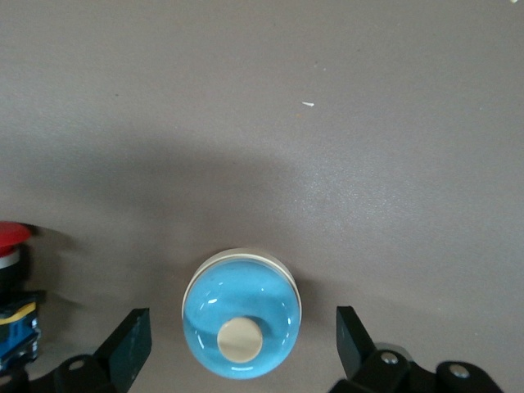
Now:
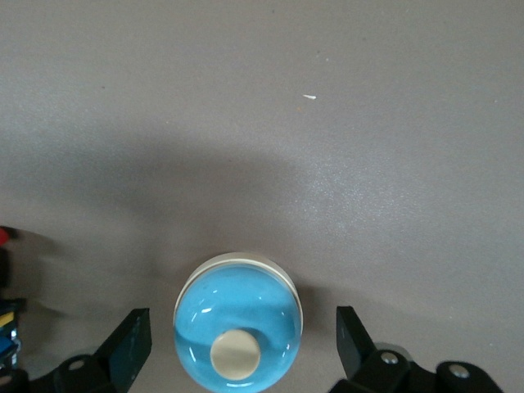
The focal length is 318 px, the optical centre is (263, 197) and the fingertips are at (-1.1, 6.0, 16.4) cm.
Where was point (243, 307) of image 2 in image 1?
[247, 297]
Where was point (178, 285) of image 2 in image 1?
[186, 278]
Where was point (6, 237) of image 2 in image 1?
[27, 234]
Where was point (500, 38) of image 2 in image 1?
[485, 49]
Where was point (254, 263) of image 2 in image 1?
[256, 257]
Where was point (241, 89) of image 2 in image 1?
[244, 97]
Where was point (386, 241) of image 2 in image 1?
[379, 237]
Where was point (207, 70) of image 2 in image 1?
[213, 79]
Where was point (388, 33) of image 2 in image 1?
[381, 45]
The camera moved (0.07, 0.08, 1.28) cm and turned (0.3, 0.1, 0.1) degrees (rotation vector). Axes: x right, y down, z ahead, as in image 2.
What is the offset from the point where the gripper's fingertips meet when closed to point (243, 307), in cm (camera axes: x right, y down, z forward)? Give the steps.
Match in image 1: (247, 297)
Lens distortion: small
With the camera's turn undone = (247, 297) rotated by (-0.3, -0.1, -0.1) degrees = (247, 299)
Parallax in y = 299 − 307 = -8 px, too small to triangulate
Depth by eye ≈ 13.3 cm
Right of the camera = (x − centre x) × depth / focal length = (243 − 263) × 13.3 / 318 = -0.8 cm
Down from the camera = (y − centre y) × depth / focal length = (307 − 197) × 13.3 / 318 = 4.6 cm
From the fingertips = (right, down, depth) − fingertips = (-0.8, 4.6, 13.3) − (-1.1, 6.0, 16.4) = (0.3, -1.4, -3.1) cm
Would the fingertips close on that exact spot? maybe
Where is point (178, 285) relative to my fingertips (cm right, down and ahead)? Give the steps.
Match in image 1: (186, 278)
Lens distortion: small
With the camera's turn undone = (186, 278) rotated by (-0.3, -0.1, -0.1) degrees = (185, 280)
Parallax in x = 185 − 178 = 7 px, too small to triangulate
Depth by eye ≈ 16.4 cm
Right of the camera = (x − centre x) × depth / focal length = (178 − 263) × 16.4 / 318 = -4.4 cm
Down from the camera = (y − centre y) × depth / focal length = (285 − 197) × 16.4 / 318 = 4.5 cm
From the fingertips = (right, down, depth) − fingertips = (-4.4, 4.5, 16.4) − (-1.1, 6.0, 16.4) = (-3.3, -1.5, 0.0) cm
Would the fingertips close on that exact spot? maybe
